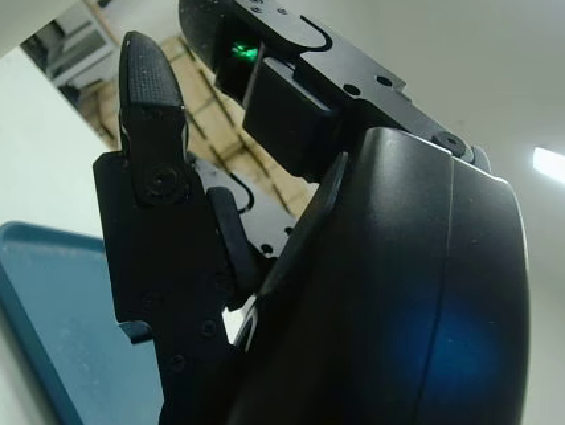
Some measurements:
So how far away from us is the point at x=398, y=370 in this picture? -> 0.06 m.
So how far away from us is the point at x=118, y=412 in this picture? -> 0.24 m.
Along the viewing direction, how far away is the point at x=368, y=28? -> 3.87 m.
What's the depth of the point at x=506, y=54 in this frame? -> 2.93 m.
